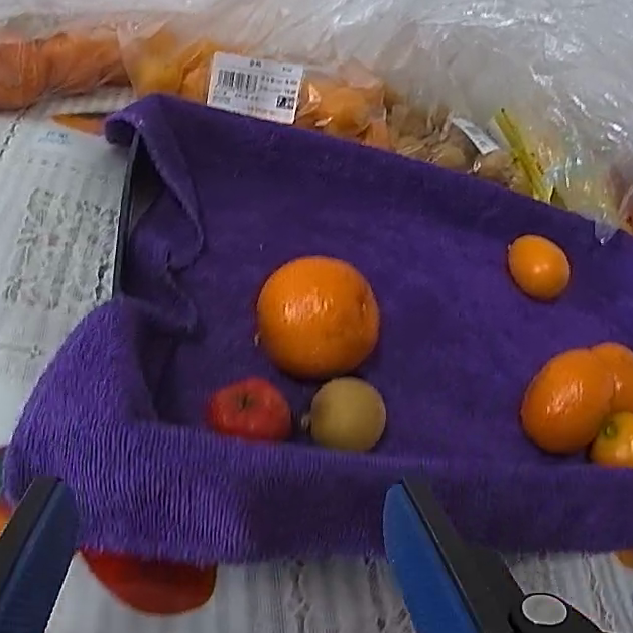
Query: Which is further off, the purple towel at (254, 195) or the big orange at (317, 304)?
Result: purple towel
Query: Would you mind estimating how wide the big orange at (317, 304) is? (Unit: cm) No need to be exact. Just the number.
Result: 4
